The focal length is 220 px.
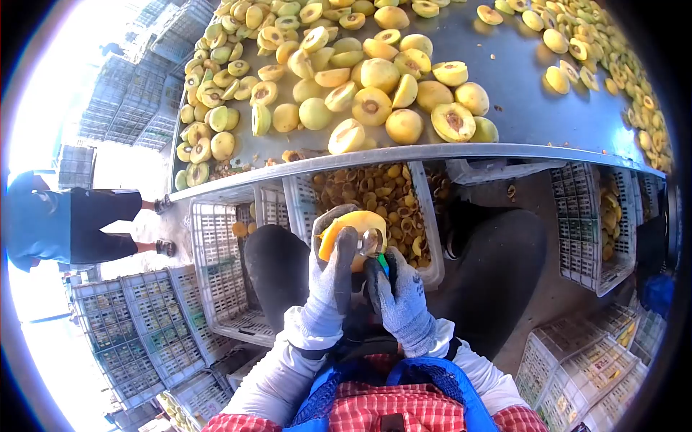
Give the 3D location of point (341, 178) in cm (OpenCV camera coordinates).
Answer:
(-0.7, -13.2, 64.2)

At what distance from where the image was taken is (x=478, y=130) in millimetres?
293

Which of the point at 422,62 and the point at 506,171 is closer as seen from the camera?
the point at 422,62

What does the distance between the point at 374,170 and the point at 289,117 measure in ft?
1.004

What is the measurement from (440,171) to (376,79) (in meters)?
0.484

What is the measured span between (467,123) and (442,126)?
0.047 metres

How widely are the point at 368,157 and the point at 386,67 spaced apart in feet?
0.552

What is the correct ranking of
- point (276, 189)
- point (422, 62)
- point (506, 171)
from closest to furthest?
point (422, 62) < point (506, 171) < point (276, 189)

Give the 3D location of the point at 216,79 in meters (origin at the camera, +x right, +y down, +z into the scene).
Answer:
(-0.347, -0.396, 0.434)

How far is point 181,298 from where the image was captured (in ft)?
2.450

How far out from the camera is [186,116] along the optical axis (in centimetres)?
46.6

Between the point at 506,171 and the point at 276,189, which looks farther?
the point at 276,189

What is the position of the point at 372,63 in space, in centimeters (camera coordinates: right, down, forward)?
(4.8, -27.2, 30.0)

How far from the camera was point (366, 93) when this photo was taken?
0.328 metres

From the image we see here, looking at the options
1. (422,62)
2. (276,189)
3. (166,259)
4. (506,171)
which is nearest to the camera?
(422,62)

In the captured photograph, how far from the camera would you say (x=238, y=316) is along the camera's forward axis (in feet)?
2.687

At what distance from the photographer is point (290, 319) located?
0.864 ft

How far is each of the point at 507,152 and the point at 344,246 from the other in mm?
295

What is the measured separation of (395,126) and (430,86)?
10.6 centimetres

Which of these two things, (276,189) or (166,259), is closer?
(276,189)

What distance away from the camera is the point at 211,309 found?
0.702m

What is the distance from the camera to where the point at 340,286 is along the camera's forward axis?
23.3cm

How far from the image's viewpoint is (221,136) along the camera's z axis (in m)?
0.435
